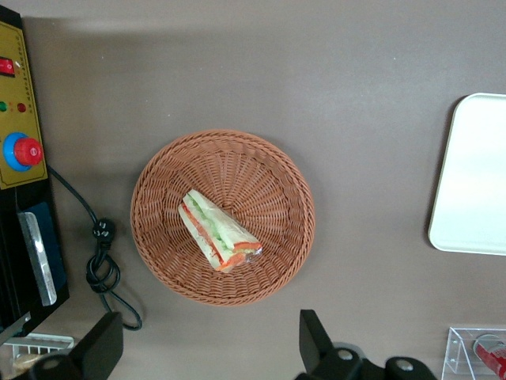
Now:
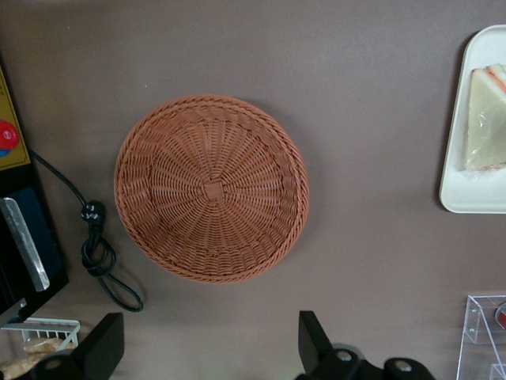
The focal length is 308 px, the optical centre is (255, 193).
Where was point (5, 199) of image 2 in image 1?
[26, 214]
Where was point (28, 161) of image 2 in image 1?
[46, 177]
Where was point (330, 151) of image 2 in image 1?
[334, 188]
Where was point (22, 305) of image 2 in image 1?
[27, 319]
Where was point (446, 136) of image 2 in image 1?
[436, 182]
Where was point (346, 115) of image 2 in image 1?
[350, 157]
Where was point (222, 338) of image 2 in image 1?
[217, 360]
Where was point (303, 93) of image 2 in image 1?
[314, 134]
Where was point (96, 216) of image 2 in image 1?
[106, 234]
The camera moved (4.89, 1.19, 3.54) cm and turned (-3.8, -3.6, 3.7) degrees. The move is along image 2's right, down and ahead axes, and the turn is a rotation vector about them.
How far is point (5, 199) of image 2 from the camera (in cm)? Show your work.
In image 1: (26, 214)
Lens distortion: small
Without the rotation = (26, 214) rotated by (3.8, 3.6, -3.7) degrees = (57, 207)
Disparity in x = 57 - 5 = 52 px
Pixels from centre = 57 - 255 = -198 px
Depth = (focal length × move right - pixels from centre × move ahead) / disparity = (308 × 4.89 - (-198) × 3.54) / 52 = (1506.12 - (-700.92)) / 52 = 2207.04 / 52 = 42.4 cm
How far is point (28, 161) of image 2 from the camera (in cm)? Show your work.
In image 1: (46, 177)
Lens distortion: small
Without the rotation = (46, 177) rotated by (3.8, 3.6, -3.7) degrees = (71, 170)
Disparity in x = 71 - 28 = 43 px
Pixels from centre = 71 - 255 = -184 px
Depth = (focal length × move right - pixels from centre × move ahead) / disparity = (308 × 4.89 - (-184) × 3.54) / 43 = (1506.12 - (-651.36)) / 43 = 2157.48 / 43 = 50.2 cm
